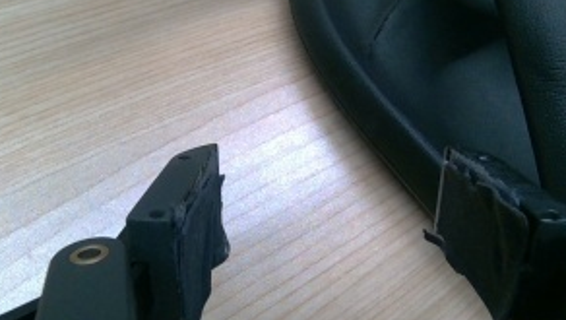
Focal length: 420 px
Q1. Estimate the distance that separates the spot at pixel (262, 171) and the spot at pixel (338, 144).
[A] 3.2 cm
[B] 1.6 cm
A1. [A]

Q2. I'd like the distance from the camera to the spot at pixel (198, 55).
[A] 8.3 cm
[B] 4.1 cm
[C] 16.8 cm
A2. [C]

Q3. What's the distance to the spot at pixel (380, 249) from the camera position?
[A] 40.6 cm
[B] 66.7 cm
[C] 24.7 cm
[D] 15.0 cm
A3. [D]

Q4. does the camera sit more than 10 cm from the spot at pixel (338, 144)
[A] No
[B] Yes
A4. [B]

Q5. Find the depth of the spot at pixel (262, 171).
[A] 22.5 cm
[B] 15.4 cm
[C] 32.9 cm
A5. [B]

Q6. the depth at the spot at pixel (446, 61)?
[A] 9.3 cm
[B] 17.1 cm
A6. [B]

